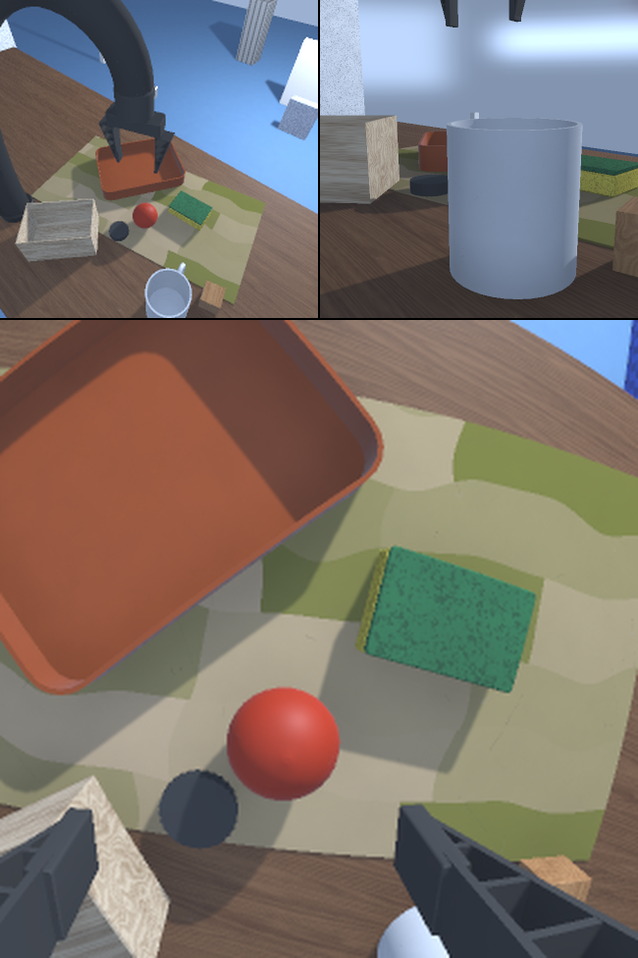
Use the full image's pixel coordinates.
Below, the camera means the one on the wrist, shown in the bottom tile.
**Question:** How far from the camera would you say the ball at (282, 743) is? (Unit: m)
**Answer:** 0.276 m.

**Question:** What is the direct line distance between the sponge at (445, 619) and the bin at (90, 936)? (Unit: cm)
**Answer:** 32.7 cm.

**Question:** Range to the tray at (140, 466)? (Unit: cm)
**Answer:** 31.4 cm.

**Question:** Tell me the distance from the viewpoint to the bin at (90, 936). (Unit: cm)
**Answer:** 31.8 cm.

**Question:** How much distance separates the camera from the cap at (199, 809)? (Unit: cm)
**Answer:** 32.4 cm.

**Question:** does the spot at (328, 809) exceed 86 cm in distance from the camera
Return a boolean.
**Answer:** False

